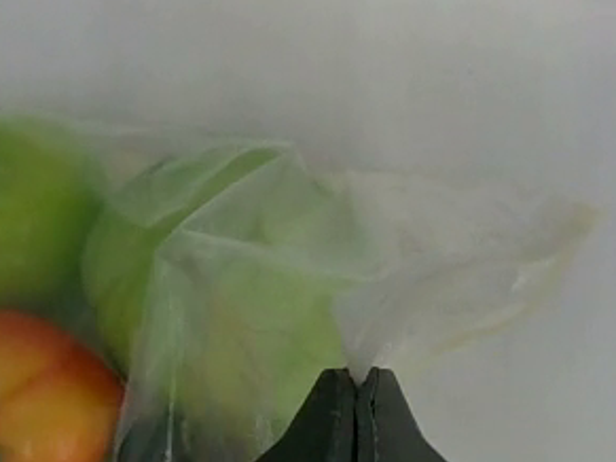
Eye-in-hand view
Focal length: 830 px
**Question:** Estimate, in the real 3D scene, the distance from the spot at pixel x=466, y=62 to the spot at pixel x=532, y=452. No need to be exact.
**Answer:** 19 centimetres.

**Question:** Find the distance between the spot at pixel x=269, y=90 and the camera. No need to be exact.
**Answer:** 38 centimetres.

**Question:** For the spot at pixel x=28, y=49 and the spot at pixel x=598, y=193, whose distance to the camera is larger?
**Answer:** The spot at pixel x=598, y=193.

**Question:** Estimate how far from the lens the spot at pixel x=585, y=289 is. No need to be exact.
**Answer:** 41 centimetres.

